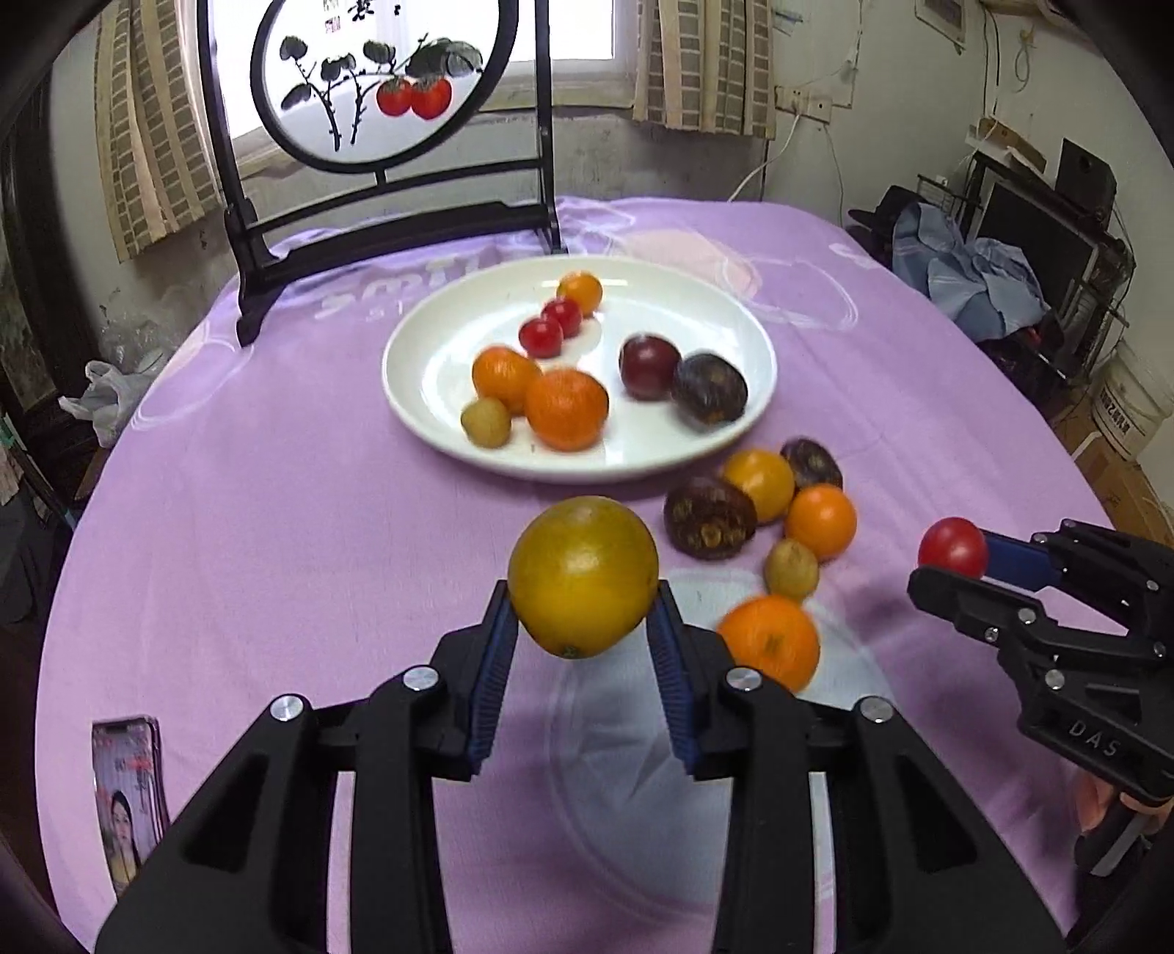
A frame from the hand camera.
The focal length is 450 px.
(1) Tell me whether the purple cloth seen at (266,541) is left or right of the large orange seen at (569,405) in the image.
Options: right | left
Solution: left
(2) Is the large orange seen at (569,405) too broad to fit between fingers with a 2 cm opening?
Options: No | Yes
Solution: Yes
